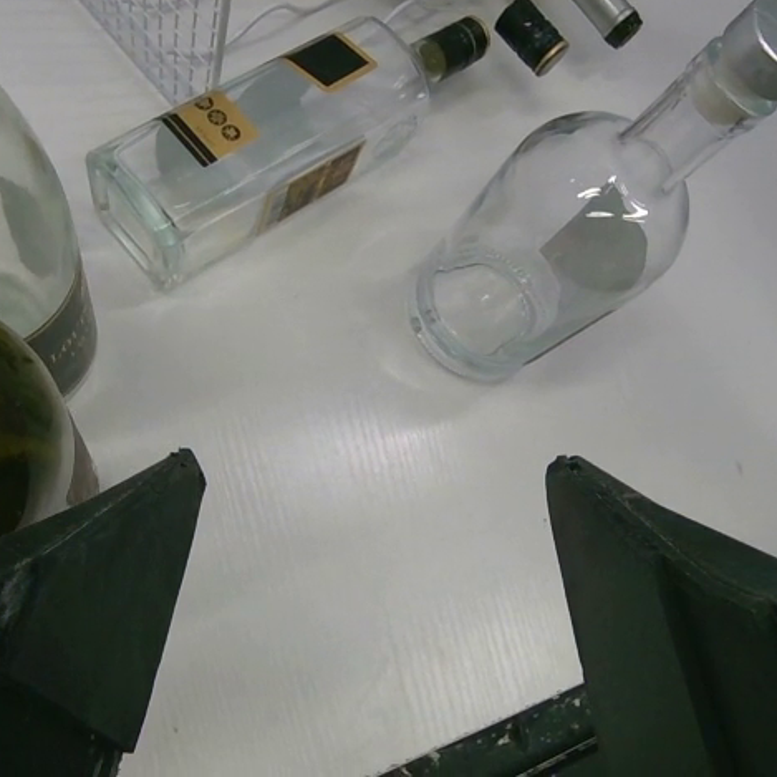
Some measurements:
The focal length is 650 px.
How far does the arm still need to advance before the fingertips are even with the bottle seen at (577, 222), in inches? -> About 5.9 inches, forward only.
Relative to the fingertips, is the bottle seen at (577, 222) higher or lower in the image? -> In the image, the bottle seen at (577, 222) appears higher than the fingertips.
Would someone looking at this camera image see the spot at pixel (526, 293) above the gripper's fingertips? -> Yes.
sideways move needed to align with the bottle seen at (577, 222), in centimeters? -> That's 8.1 centimeters right.
